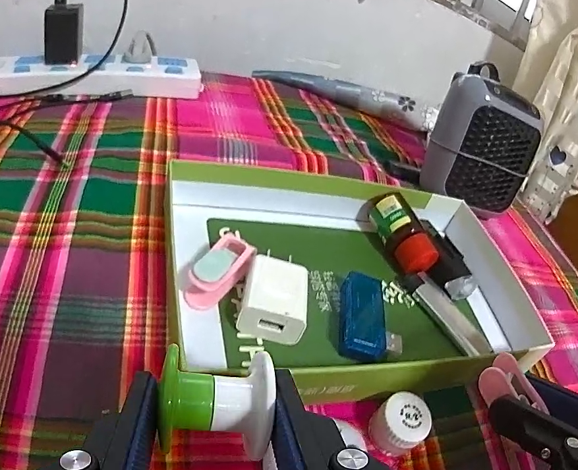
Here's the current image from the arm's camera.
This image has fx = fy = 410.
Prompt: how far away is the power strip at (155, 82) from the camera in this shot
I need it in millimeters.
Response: approx. 384 millimeters

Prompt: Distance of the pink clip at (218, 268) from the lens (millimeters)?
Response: approx. 197 millimeters

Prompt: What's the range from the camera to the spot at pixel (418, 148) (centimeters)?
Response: approx. 49.8 centimeters

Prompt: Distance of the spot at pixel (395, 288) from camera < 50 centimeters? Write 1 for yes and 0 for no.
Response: 1

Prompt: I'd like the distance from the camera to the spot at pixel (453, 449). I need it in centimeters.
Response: approx. 18.4 centimeters

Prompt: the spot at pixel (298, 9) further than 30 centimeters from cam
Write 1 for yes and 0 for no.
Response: 1

